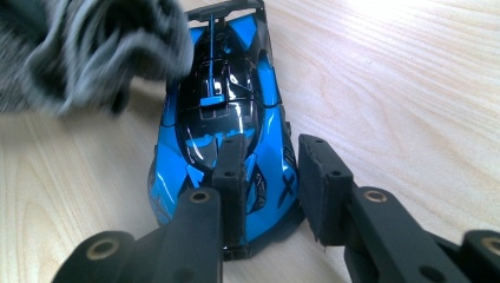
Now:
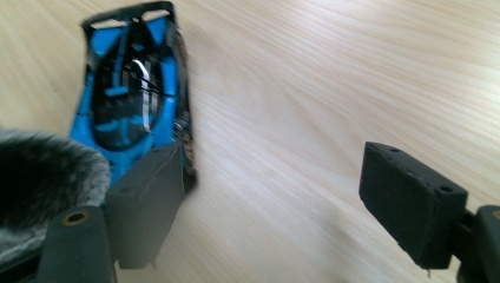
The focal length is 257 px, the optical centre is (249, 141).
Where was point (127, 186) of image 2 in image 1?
on the gripper
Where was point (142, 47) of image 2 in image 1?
[230, 50]
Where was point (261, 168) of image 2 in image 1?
hidden
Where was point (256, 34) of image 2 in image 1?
[351, 34]
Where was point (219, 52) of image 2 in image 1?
[309, 55]
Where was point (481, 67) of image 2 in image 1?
out of view
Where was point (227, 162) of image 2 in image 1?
hidden
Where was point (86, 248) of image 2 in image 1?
on the gripper
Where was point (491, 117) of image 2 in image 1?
out of view
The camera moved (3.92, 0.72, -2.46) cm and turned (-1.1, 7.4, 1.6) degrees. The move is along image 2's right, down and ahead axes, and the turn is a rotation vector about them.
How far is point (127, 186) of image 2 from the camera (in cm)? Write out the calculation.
Match in image 1: it moves with the camera, so can't triangulate
Depth ≈ 6.5 cm
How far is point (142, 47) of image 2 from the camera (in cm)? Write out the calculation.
Match in image 1: (230, 50)
Lens distortion: small
Without the rotation = (230, 50) rotated by (1.1, -7.4, -1.6) degrees = (193, 44)
Parallax in x = 193 - 142 = 51 px
Pixels from centre = 193 - 249 = -56 px
Depth = (focal length × move right - pixels from centre × move ahead) / parallax = (257 × 3.92 - (-56) × (-2.46)) / 51 = (1007.44 - 137.76) / 51 = 869.68 / 51 = 17.1 cm
